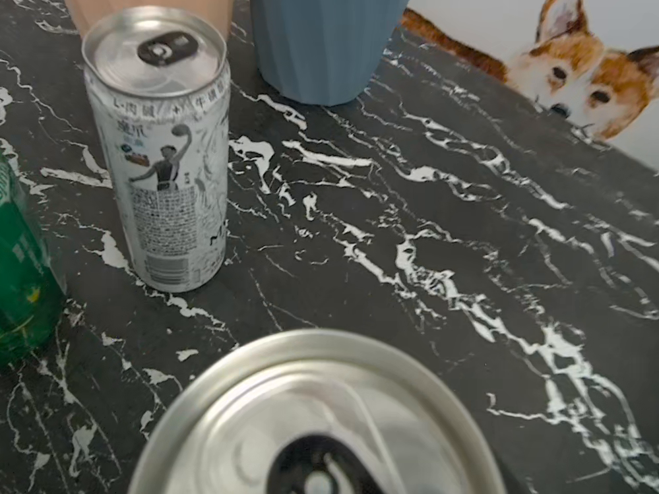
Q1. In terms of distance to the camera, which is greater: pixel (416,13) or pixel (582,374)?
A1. pixel (416,13)

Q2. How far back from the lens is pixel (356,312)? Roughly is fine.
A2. about 292 mm

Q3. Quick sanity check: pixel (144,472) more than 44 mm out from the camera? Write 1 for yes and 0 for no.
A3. 1

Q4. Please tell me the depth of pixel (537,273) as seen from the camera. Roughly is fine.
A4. about 338 mm

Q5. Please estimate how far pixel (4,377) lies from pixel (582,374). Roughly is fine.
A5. about 340 mm

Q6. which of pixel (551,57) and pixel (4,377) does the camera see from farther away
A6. pixel (551,57)

